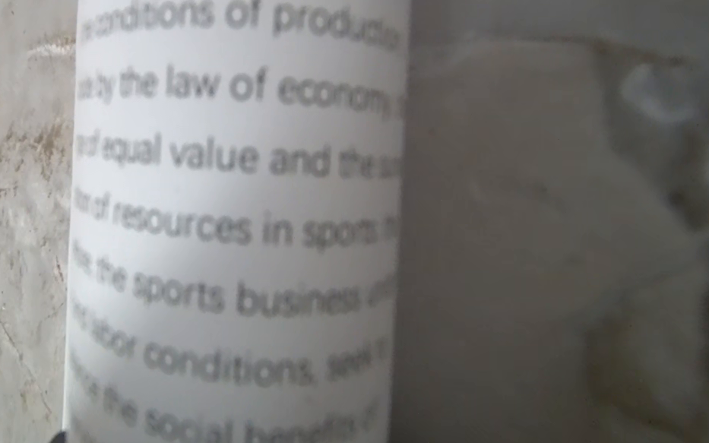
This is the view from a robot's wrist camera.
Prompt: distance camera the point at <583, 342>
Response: ~3.3 in

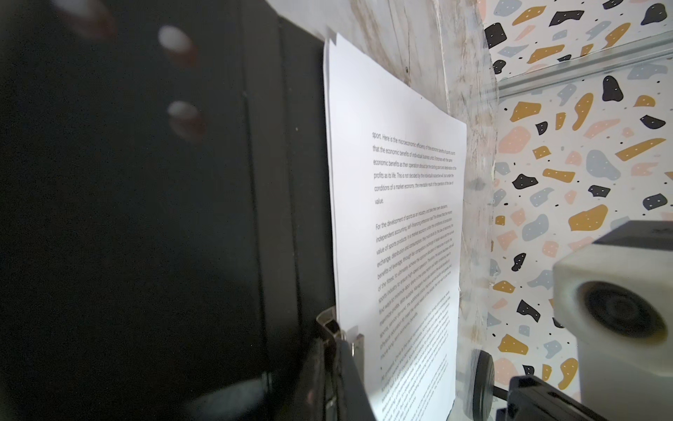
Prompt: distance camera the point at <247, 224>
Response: ~2.7 in

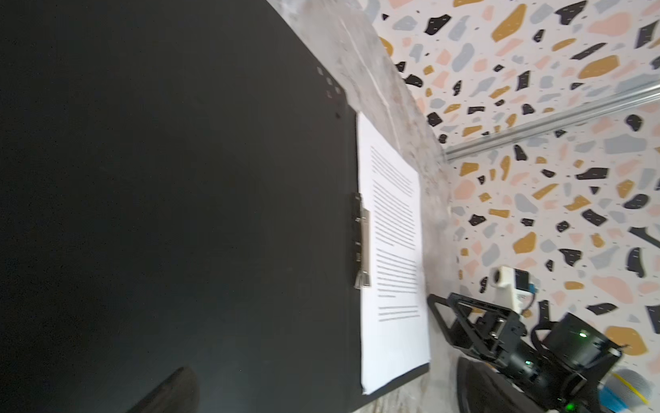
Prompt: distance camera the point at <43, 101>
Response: ~4.2 in

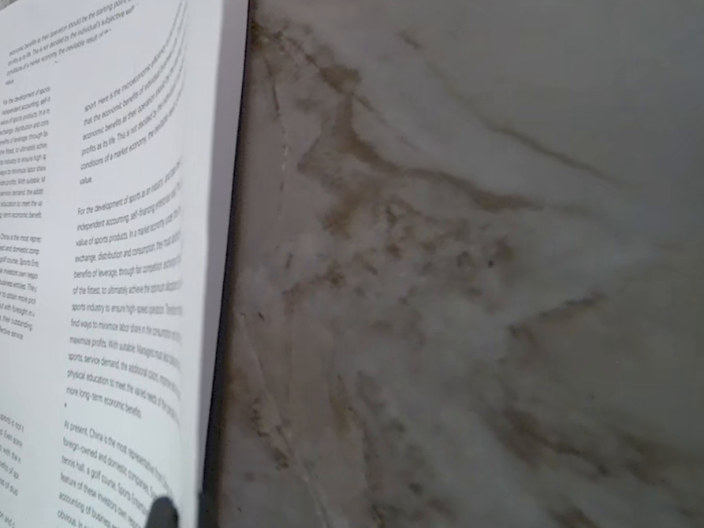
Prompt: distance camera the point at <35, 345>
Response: ~8.3 in

